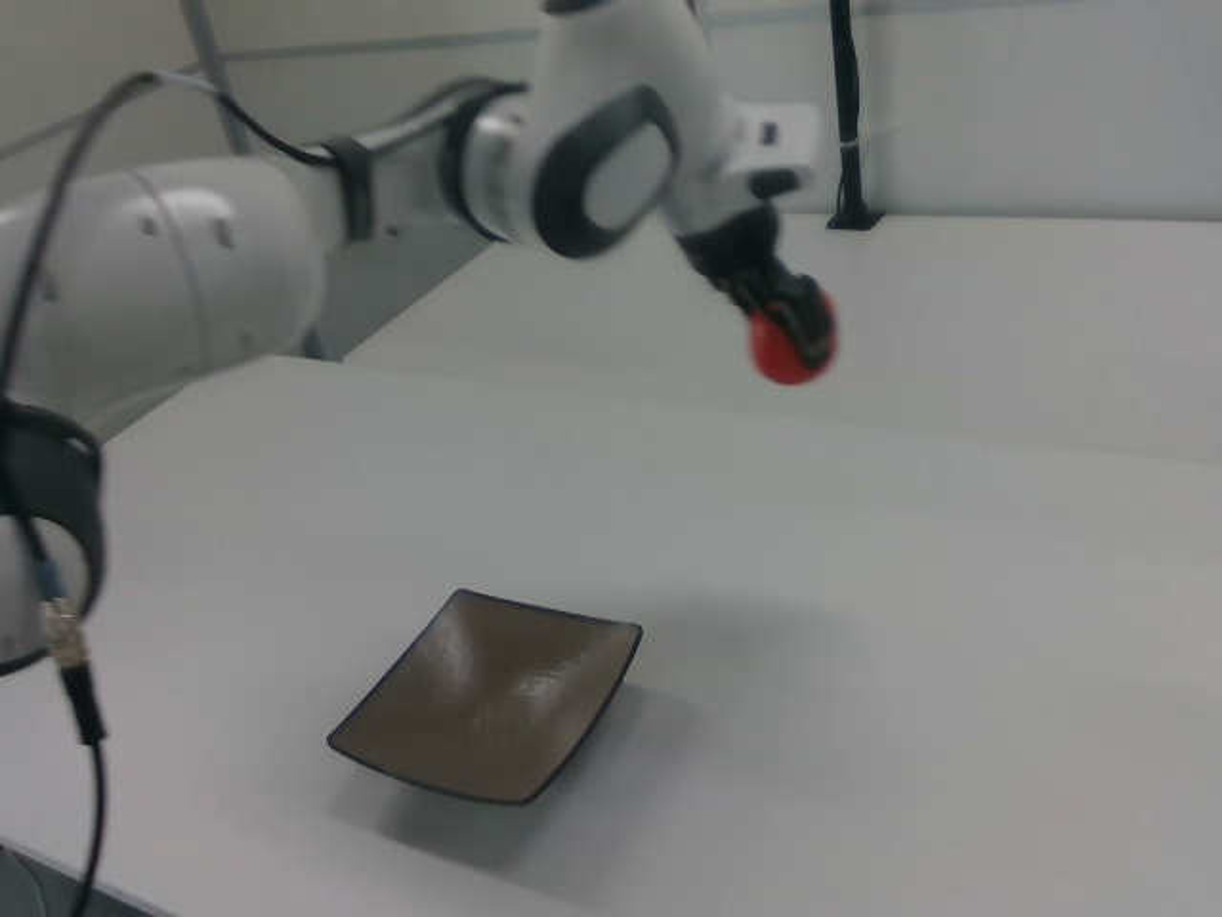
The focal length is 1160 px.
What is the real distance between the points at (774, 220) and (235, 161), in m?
0.39
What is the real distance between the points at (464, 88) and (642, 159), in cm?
14.5
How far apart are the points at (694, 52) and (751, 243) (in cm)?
14.9
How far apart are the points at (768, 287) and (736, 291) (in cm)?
7.0
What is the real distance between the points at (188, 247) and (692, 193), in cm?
34.6
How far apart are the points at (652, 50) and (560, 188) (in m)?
0.10
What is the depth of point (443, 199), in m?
0.76
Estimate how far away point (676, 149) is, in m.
0.73
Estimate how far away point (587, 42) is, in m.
0.68
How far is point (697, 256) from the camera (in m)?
0.83
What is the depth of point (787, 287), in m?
0.83
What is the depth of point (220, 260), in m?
0.55
